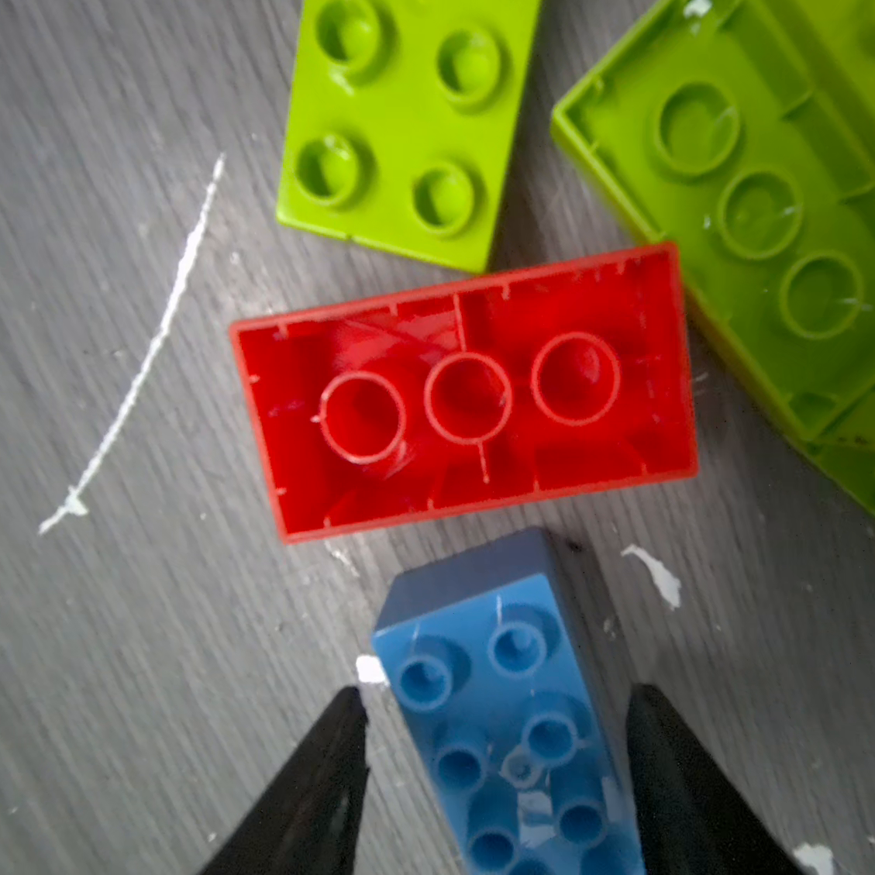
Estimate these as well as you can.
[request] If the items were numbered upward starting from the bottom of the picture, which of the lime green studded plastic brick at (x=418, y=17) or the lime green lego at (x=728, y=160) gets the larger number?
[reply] The lime green studded plastic brick.
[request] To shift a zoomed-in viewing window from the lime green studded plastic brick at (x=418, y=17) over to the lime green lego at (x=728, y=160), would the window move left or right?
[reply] Right.
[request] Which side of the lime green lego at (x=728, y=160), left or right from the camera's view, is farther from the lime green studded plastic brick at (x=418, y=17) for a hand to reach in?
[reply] Right.
